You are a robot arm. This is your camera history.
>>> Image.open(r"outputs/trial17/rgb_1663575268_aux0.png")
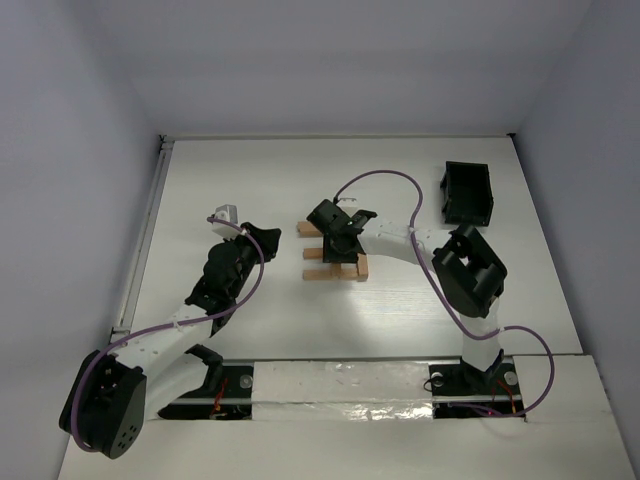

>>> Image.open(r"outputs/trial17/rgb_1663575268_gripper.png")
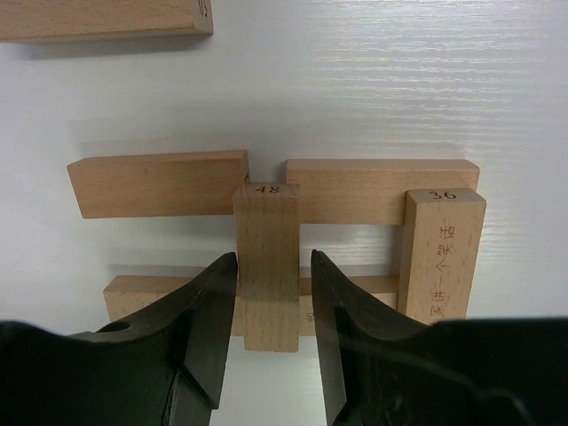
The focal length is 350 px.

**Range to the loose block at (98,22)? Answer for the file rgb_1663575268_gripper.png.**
4.5 inches

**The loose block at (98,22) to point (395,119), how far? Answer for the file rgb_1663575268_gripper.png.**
4.4 inches

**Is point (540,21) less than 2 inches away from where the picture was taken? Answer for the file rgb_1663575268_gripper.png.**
no

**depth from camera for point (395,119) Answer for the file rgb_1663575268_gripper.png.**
5.6 inches

